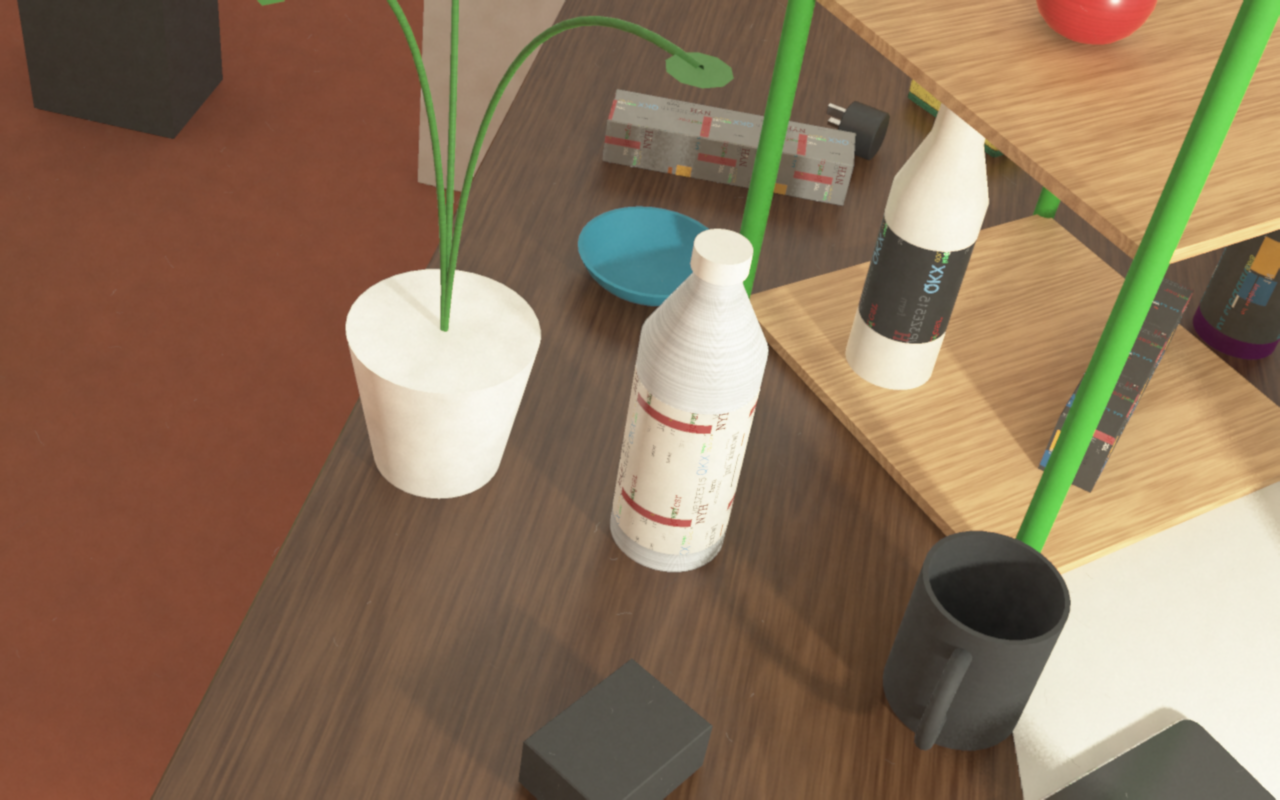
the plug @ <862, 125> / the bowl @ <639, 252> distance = 24 cm
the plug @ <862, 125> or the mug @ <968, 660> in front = The mug
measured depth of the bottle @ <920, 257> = 95 cm
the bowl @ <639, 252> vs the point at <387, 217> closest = The bowl @ <639, 252>
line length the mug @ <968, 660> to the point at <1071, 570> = 19 cm
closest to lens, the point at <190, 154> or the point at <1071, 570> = The point at <1071, 570>
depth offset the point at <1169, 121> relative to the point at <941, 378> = -20 cm
